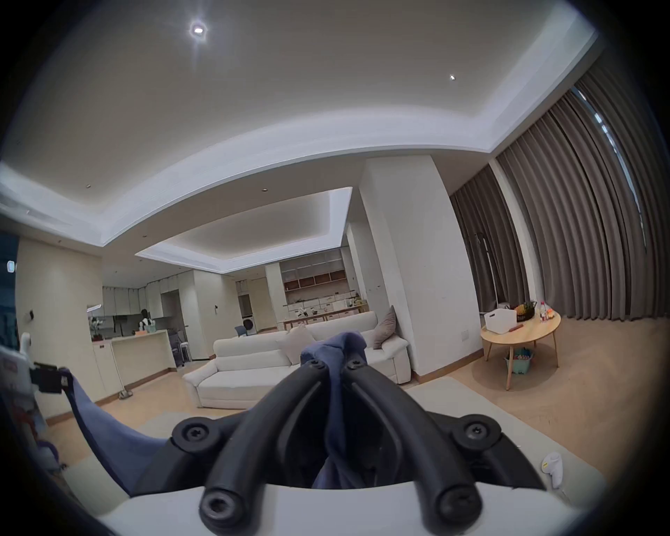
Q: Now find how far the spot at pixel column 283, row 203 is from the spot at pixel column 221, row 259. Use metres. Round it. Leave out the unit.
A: 3.2
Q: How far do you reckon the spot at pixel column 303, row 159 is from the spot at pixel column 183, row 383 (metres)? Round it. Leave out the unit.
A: 4.0
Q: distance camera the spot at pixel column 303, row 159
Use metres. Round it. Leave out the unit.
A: 1.7
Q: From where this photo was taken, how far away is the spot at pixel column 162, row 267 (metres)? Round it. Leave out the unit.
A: 3.4
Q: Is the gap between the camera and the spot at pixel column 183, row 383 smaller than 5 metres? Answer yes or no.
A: Yes.
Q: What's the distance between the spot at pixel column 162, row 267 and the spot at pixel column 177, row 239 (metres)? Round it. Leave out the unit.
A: 1.1
